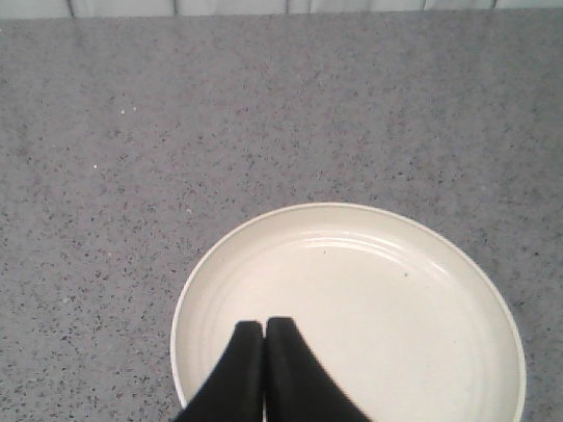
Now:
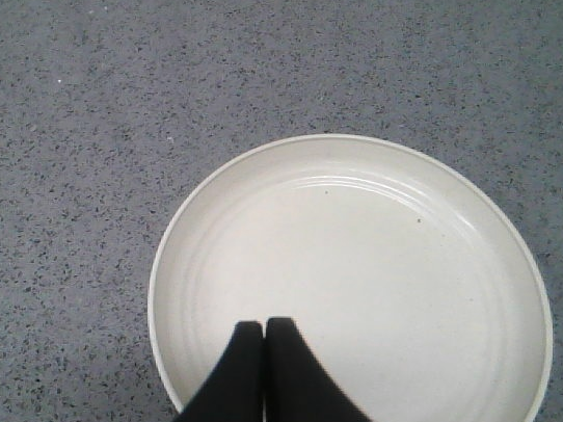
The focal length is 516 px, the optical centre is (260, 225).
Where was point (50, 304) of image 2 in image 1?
[83, 350]
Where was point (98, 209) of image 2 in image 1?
[126, 269]
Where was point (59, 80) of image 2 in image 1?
[95, 166]
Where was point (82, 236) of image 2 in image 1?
[112, 292]
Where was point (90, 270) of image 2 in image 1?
[119, 321]
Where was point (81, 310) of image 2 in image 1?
[110, 355]
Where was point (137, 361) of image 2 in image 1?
[159, 399]
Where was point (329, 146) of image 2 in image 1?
[325, 212]
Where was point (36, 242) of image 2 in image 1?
[73, 298]
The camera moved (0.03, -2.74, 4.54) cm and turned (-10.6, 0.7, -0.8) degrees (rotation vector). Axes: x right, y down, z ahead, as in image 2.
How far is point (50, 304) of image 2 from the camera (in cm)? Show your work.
Match in image 1: (83, 350)
Lens distortion: small
Corrected for the turn = (83, 350) rotated by (10.6, -0.7, 0.8) degrees = (80, 250)
Disparity in y = 250 - 304 = -54 px
Pixels from centre = 250 - 225 = 25 px
Depth = (focal length * move down - pixels from centre * move ahead) / disparity = (516 * (-2.74) - 25 * 4.54) / (-54) = (-1413.84 - 113.5) / (-54) = -1527.34 / (-54) = 28.3 cm
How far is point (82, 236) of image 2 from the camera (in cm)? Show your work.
Match in image 1: (112, 292)
Lens distortion: small
Corrected for the turn = (112, 292) rotated by (10.6, -0.7, 0.8) degrees = (106, 194)
Disparity in y = 194 - 236 = -42 px
Pixels from centre = 194 - 225 = -31 px
Depth = (focal length * move down - pixels from centre * move ahead) / disparity = (516 * (-2.74) - (-31) * 4.54) / (-42) = (-1413.84 - (-140.74)) / (-42) = -1273.1 / (-42) = 30.3 cm
